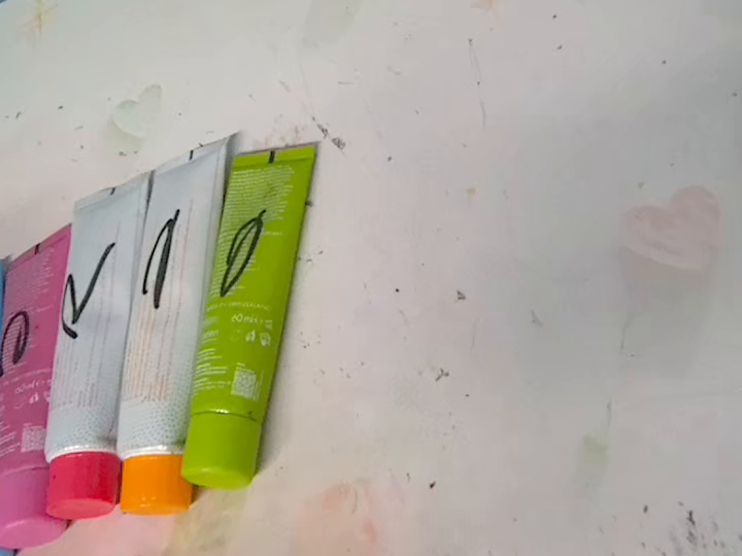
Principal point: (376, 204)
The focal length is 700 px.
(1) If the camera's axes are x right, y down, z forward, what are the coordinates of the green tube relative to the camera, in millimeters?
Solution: -62, 38, 305
